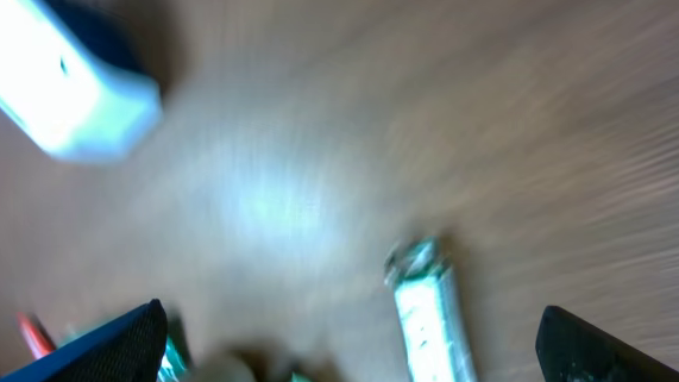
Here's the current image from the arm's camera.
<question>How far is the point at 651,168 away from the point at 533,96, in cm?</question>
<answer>approx. 6.6 cm</answer>
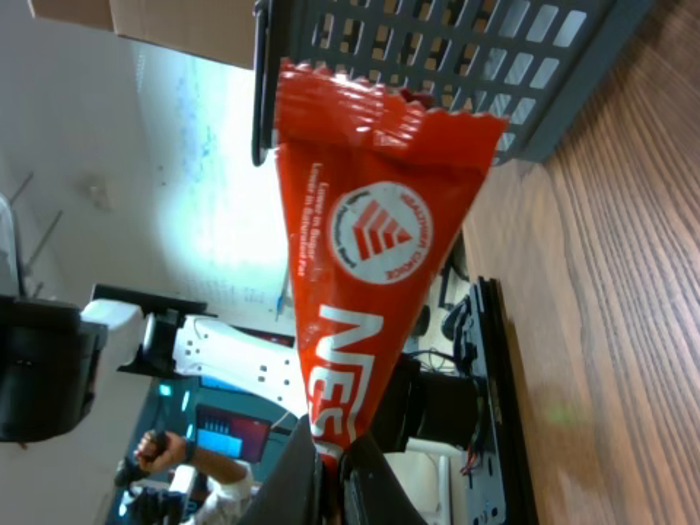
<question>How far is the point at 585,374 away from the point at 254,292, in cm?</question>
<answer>approx. 422.3 cm</answer>
